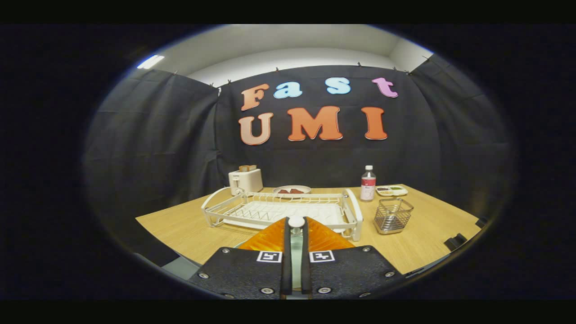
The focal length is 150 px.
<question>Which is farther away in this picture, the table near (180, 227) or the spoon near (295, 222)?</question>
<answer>The table</answer>
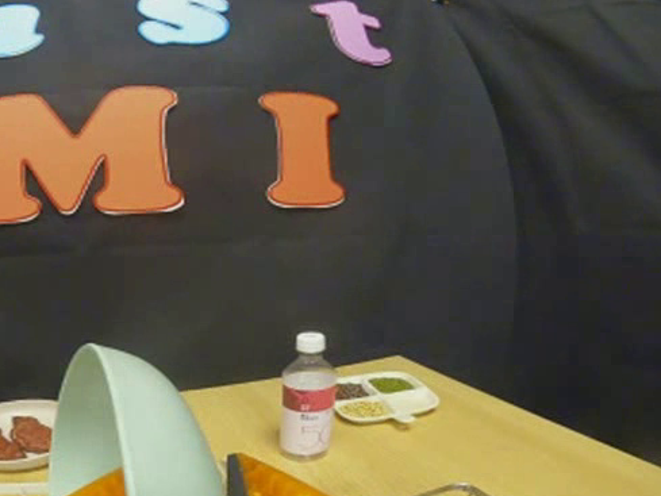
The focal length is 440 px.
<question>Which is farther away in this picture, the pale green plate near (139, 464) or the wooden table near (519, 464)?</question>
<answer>The wooden table</answer>
